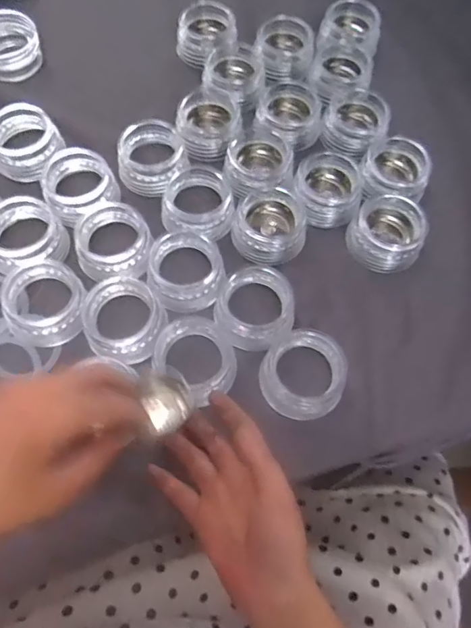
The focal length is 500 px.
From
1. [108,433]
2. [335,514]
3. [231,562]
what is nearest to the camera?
[108,433]

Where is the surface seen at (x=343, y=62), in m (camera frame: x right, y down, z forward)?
(0.112, -0.259, 0.512)

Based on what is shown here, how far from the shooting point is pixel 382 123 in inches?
18.54

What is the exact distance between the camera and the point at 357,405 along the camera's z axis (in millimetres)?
384

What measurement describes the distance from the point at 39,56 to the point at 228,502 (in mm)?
483

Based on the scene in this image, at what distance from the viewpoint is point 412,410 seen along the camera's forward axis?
0.385 meters

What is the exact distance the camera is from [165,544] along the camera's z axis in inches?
18.95

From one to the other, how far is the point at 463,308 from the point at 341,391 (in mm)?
135

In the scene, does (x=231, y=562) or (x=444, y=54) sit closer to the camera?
(x=231, y=562)

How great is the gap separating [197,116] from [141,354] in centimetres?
24.7

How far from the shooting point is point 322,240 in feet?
1.464

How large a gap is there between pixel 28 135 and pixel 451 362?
44.0 centimetres

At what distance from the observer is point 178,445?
35.8 centimetres

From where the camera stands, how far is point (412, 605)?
0.459 metres

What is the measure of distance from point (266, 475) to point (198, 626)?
0.757 feet

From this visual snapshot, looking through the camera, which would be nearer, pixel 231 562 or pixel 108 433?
pixel 108 433

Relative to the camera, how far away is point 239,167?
451 millimetres

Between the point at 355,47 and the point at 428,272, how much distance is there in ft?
0.863

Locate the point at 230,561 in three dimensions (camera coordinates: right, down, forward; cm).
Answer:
(-0.3, 15.4, 30.9)

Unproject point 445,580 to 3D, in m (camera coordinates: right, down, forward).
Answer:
(0.207, 0.262, 0.490)

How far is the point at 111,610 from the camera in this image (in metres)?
0.422

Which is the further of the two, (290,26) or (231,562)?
(290,26)

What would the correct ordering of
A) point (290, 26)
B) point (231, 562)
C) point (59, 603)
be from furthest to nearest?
point (290, 26)
point (59, 603)
point (231, 562)
